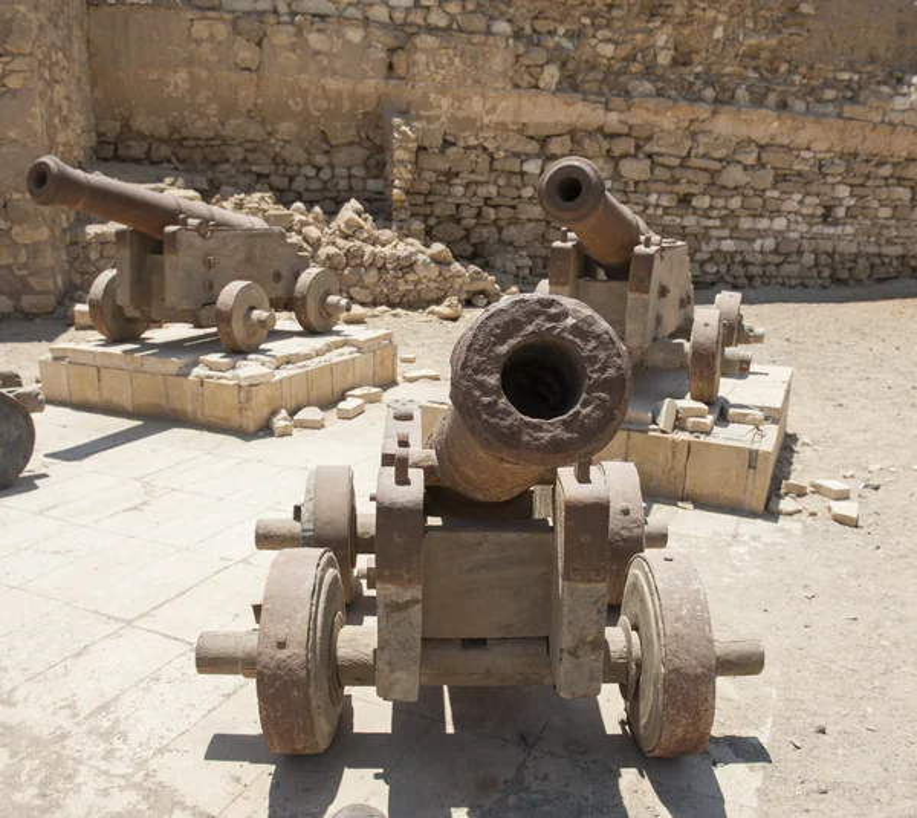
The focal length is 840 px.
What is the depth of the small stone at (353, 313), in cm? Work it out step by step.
Edges: (341, 314), (369, 314)
Physical size ≈ 33.3 cm
Size in pixels = 369 - 341 = 28 px
Distance from the camera = focal length · physical size / size in pixels = 840 · 33.3 / 28 = 999.0 cm
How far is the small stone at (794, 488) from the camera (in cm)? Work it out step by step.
Edges: (780, 487), (808, 490)
Physical size ≈ 20.2 cm
Size in pixels = √((808 - 780)² + (490 - 487)²) = 28 px
Distance from the camera = focal length · physical size / size in pixels = 840 · 20.2 / 28 = 606.0 cm
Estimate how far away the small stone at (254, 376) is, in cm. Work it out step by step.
Edges: (236, 378), (273, 370)
Physical size ≈ 31.3 cm
Size in pixels = √((273 - 236)² + (378 - 370)²) = 38 px
Distance from the camera = focal length · physical size / size in pixels = 840 · 31.3 / 38 = 691.9 cm
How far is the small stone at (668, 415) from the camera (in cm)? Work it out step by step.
Edges: (671, 398), (663, 432)
Physical size ≈ 24.4 cm
Size in pixels = √((671 - 663)² + (432 - 398)²) = 35 px
Distance from the camera = focal length · physical size / size in pixels = 840 · 24.4 / 35 = 585.6 cm
